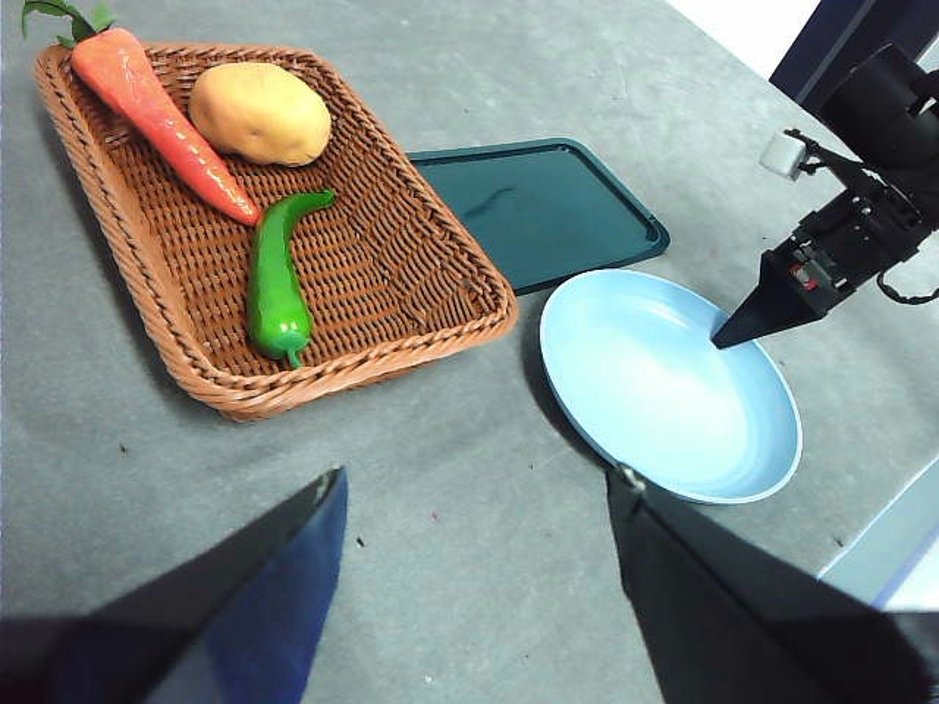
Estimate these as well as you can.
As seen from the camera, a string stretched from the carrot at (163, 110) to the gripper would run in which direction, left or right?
right
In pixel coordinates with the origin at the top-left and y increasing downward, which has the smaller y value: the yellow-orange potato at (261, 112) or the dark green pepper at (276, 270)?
the yellow-orange potato
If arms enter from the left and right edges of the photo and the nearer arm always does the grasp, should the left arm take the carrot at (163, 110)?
yes
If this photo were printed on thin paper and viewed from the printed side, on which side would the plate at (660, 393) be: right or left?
right
